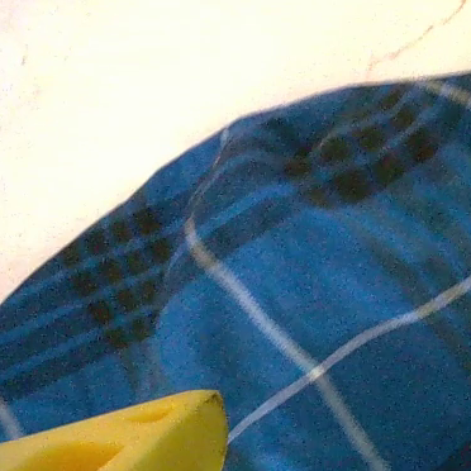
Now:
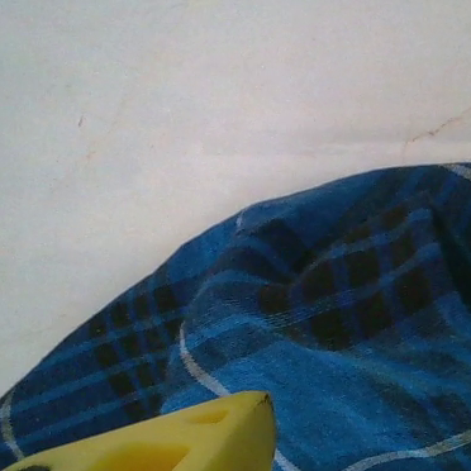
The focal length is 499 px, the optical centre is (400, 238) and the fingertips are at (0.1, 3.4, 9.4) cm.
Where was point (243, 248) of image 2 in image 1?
[250, 139]
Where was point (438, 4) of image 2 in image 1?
out of view
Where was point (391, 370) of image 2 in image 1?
[392, 231]
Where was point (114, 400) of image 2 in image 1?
[94, 329]
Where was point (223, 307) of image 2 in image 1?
[242, 184]
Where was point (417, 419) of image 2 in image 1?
[408, 283]
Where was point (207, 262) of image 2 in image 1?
[191, 178]
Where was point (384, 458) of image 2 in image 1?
[379, 329]
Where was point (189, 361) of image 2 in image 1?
[200, 250]
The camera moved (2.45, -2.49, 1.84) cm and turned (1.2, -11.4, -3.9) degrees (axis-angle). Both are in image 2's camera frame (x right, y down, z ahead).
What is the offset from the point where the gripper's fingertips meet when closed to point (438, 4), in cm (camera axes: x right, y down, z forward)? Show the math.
Match in image 1: out of view, so can't triangulate
Depth by eye ~ 13.6 cm
Right of the camera = (x - centre x) * depth / focal length = (438 - 400) * 13.6 / 499 = 1.0 cm
Down from the camera = (y - centre y) * depth / focal length = (4 - 238) * 13.6 / 499 = -6.4 cm
From the fingertips = (right, down, depth) - fingertips = (1.0, -6.4, 13.6) - (0.1, 3.4, 9.4) = (0.9, -9.8, 4.2) cm
Is that point where the fingertips would close? no
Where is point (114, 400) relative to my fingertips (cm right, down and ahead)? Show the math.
Match in image 1: (94, 329)
Lens distortion: small
With the camera's turn undone = (94, 329) rotated by (-1.2, 11.4, 3.9) degrees = (211, 315)
Parallax in x = 211 - 114 = 97 px
Pixels from centre = 211 - 400 = -189 px
Depth = (focal length * move right - pixels from centre * move ahead) / parallax = (499 * 2.45 - (-189) * 1.84) / 97 = (1222.55 - (-347.76)) / 97 = 1570.31 / 97 = 16.2 cm
Right of the camera = (x - centre x) * depth / focal length = (114 - 400) * 16.2 / 499 = -9.3 cm
Down from the camera = (y - centre y) * depth / focal length = (400 - 238) * 16.2 / 499 = 5.3 cm
From the fingertips = (right, down, depth) - fingertips = (-9.3, 5.3, 16.2) - (0.1, 3.4, 9.4) = (-9.4, 1.9, 6.8) cm
Is that point where the fingertips would close? no
